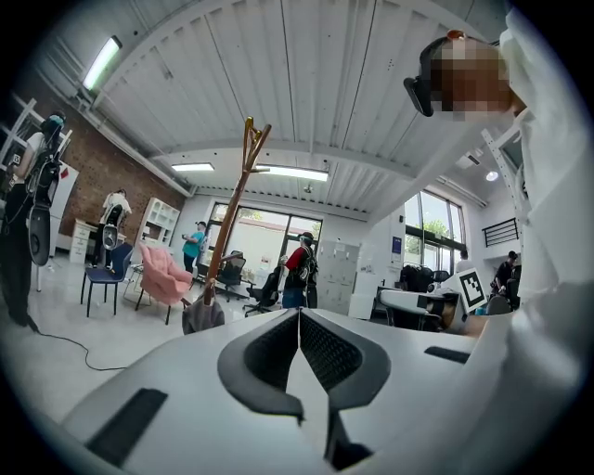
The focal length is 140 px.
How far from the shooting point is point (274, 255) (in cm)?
373.1

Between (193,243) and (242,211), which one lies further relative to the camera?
(242,211)

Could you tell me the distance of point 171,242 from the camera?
3606mm

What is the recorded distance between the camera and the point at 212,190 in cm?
396.0

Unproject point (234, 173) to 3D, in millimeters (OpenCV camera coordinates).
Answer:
(-1510, -1550, 3040)

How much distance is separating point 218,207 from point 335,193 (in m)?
3.69

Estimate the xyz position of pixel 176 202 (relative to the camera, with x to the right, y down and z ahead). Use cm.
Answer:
(-383.9, -110.1, 359.8)

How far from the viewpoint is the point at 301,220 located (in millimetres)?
3913

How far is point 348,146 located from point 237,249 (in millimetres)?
3667

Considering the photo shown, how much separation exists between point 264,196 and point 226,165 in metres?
1.31

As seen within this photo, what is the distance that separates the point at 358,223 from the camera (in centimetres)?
352.3

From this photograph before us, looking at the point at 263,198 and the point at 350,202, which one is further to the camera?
the point at 263,198

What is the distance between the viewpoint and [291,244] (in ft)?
12.41

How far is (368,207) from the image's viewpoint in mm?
3242

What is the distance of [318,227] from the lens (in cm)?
381.4

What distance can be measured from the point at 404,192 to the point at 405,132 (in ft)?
3.46

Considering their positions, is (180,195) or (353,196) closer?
(353,196)

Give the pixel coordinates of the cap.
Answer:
(201,315)

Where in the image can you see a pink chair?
(168, 277)
